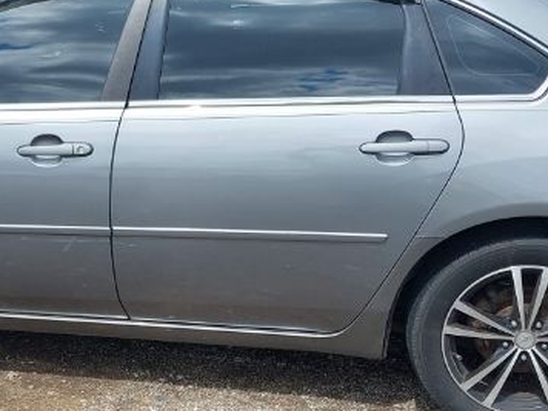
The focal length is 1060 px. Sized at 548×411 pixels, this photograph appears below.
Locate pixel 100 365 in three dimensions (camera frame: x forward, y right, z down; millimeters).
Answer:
(4196, -692, 642)

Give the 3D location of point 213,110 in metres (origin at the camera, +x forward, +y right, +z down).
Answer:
(3.63, -0.21, -0.33)

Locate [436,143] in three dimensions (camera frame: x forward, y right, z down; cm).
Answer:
(355, 52, -20)

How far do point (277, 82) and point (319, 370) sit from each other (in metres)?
1.24

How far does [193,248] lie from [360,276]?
0.58m

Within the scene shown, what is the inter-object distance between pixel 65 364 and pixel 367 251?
1360 millimetres

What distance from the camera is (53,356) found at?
167 inches

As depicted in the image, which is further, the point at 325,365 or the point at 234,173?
the point at 325,365

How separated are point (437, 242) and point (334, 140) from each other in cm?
48

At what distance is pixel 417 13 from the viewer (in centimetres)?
370

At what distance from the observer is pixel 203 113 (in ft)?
11.9

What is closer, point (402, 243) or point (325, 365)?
point (402, 243)

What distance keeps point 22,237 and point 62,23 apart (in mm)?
790

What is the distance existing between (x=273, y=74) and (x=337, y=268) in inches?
27.5

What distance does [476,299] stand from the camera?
373cm

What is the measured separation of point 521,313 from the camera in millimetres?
3682

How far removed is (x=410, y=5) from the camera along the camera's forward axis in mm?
3710

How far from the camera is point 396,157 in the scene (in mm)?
3557

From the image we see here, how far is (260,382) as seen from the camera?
4129 mm

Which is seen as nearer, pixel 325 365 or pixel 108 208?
pixel 108 208

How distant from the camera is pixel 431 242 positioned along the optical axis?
11.8 ft
